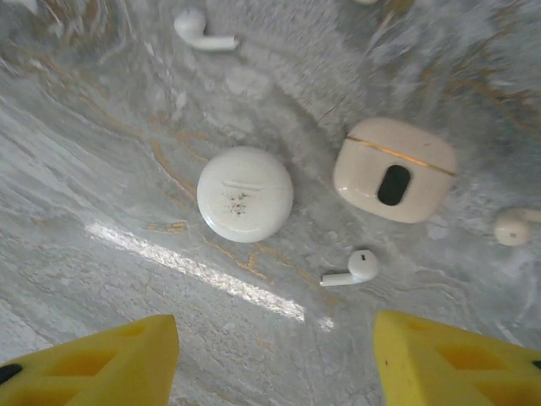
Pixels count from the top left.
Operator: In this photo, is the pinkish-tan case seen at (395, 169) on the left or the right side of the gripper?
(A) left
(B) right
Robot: B
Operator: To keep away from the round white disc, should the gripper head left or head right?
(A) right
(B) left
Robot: A
